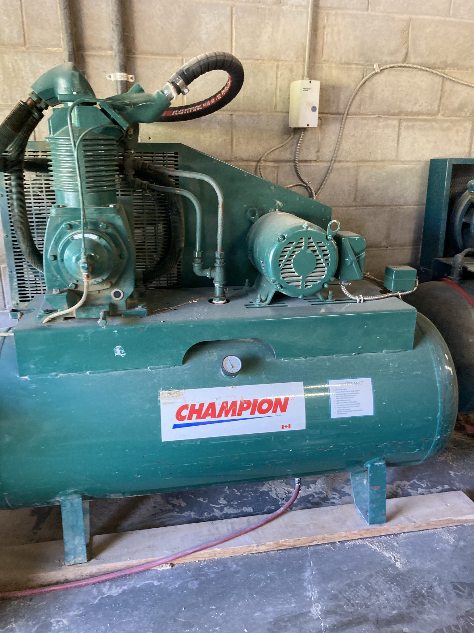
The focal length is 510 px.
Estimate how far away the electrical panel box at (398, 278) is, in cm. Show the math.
Edges: (384, 278), (416, 278)
Real span ≈ 11.4 cm
Span in the image = 416 − 384 = 32 px
Depth = focal length × real span ÷ span in the image = 510 × 11.4 ÷ 32 = 181.7 cm
